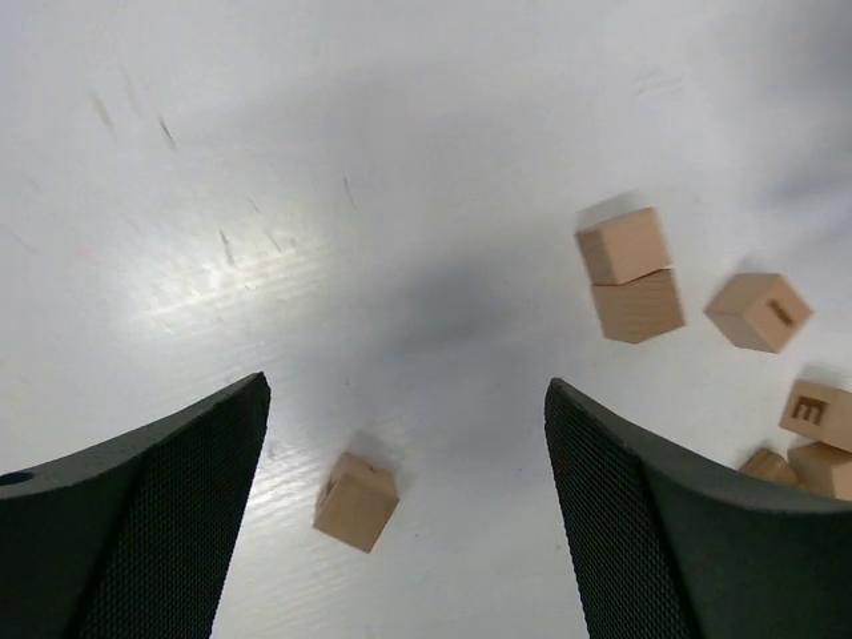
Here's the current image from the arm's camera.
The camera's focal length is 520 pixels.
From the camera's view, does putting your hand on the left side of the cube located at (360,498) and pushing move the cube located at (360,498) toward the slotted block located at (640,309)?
yes
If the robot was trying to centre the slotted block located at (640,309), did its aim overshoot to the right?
no
